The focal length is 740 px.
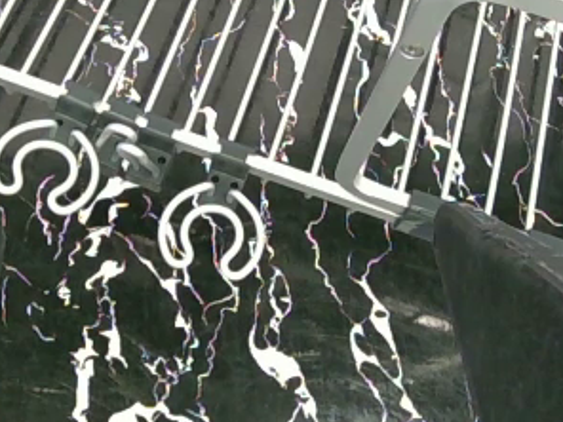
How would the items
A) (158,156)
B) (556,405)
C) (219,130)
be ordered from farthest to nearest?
(219,130)
(158,156)
(556,405)

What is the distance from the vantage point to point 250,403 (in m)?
0.394

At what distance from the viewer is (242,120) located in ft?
1.465

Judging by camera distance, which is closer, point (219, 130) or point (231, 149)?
point (231, 149)

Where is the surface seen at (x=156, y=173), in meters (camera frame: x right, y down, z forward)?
(-0.062, -0.019, 0.365)

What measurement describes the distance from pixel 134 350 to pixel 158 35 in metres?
0.194

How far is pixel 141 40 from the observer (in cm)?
45.3

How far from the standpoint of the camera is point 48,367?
0.384 m

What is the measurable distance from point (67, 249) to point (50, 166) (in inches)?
2.01

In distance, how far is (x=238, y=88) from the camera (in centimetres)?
45.3

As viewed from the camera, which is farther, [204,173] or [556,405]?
[204,173]

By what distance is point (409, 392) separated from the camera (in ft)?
1.344

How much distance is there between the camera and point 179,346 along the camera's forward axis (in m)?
0.398

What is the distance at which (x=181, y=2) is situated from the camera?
0.467 meters

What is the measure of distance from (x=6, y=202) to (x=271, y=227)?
149 mm

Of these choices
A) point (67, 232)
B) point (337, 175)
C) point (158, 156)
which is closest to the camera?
point (337, 175)

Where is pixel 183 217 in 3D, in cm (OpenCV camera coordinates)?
(-5.6, 0.3, 42.0)

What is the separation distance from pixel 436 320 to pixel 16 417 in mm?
227

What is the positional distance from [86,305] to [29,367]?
1.65 inches

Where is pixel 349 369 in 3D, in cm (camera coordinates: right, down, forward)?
(3.5, 8.3, 40.8)

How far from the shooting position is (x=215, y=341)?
402mm

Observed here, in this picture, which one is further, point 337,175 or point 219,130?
point 219,130

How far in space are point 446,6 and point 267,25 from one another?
0.264 m
